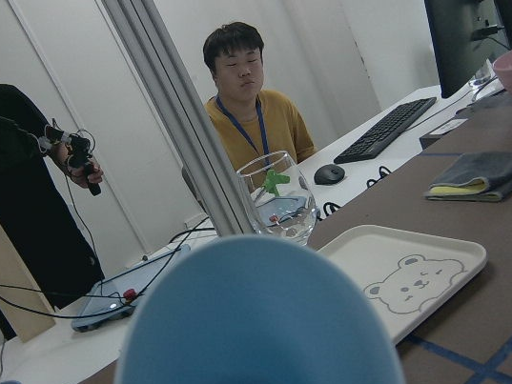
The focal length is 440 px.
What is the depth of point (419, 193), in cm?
69.4
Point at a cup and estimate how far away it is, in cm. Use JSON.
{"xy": [278, 202], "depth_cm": 47.6}
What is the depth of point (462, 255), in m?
0.50
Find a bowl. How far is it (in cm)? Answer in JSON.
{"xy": [505, 66], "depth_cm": 85.3}
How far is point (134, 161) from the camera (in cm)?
248.5
